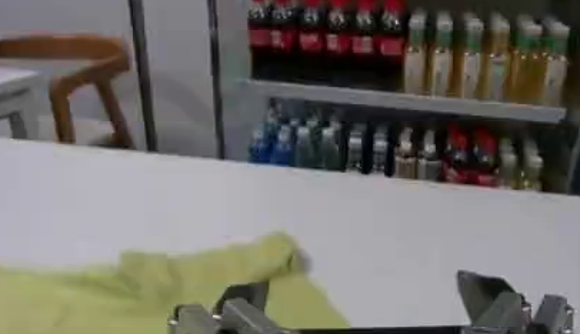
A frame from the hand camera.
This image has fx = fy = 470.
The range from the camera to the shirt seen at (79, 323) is 35.6 cm.
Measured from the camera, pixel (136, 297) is 38.2 cm away.
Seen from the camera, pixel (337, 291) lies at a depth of 38.0 cm.
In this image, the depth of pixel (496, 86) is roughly 118.0 cm.
